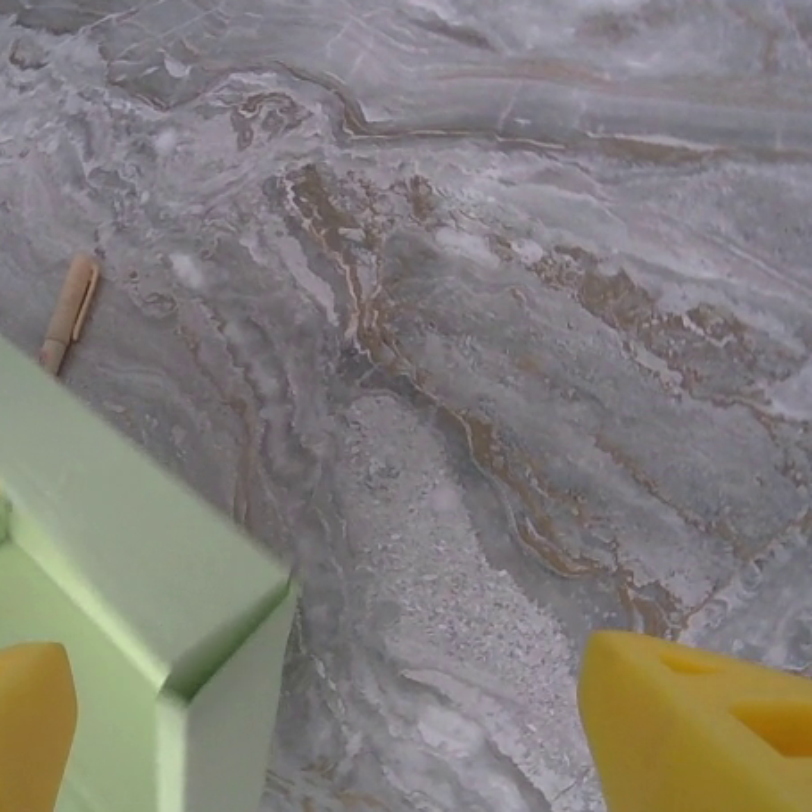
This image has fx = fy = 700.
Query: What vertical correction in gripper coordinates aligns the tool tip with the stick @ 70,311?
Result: Down by 49mm.
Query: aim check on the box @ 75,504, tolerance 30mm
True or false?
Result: False.
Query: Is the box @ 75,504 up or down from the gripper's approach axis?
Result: Down.
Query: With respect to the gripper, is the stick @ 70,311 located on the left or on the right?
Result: Left.
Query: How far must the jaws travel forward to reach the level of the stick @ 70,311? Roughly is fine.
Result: 314mm.
